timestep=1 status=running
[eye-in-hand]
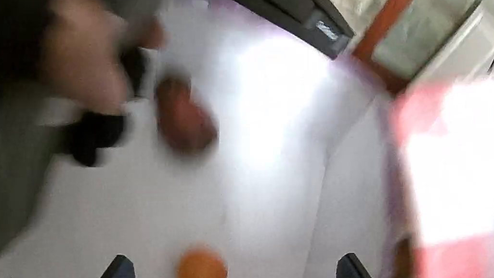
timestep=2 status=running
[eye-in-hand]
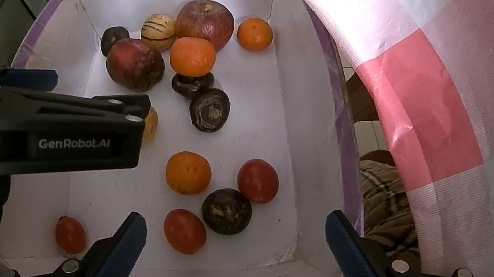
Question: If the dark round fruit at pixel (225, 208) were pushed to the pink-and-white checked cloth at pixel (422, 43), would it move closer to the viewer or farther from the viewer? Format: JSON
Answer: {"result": "closer"}

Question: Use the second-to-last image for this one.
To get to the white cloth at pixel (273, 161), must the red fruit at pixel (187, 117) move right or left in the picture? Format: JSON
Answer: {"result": "right"}

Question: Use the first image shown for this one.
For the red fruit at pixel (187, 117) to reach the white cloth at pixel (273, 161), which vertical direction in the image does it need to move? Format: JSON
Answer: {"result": "down"}

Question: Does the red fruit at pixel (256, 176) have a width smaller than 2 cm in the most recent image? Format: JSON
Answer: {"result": false}

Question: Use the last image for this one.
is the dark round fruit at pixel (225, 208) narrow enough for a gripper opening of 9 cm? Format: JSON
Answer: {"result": true}

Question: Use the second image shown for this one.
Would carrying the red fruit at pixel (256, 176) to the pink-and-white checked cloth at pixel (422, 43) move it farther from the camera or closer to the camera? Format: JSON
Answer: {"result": "closer"}

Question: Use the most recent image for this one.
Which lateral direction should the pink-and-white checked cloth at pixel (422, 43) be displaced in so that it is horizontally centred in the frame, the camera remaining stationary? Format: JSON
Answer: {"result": "left"}

